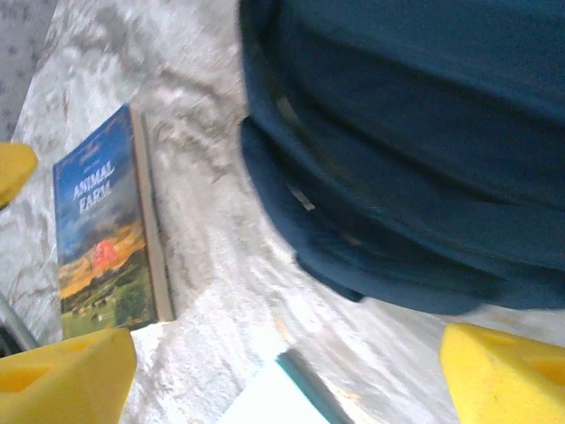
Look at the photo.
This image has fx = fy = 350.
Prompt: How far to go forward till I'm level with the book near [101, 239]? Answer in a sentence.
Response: The remaining forward travel before the fingers are even with the book near [101, 239] is 21.6 cm.

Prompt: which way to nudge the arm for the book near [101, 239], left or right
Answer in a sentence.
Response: With the gripper as reference, the book near [101, 239] sits to the left.

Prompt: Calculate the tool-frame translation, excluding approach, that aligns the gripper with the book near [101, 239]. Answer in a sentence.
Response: Aligning the claw with the book near [101, 239] in the end effector's frame takes 17.7 cm to the left and 9.6 cm down.

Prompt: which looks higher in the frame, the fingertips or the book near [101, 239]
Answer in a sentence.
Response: In the frame, the book near [101, 239] appears higher than the fingertips.

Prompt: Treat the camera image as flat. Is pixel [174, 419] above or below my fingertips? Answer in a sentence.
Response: In the camera image, pixel [174, 419] is below the fingertips.

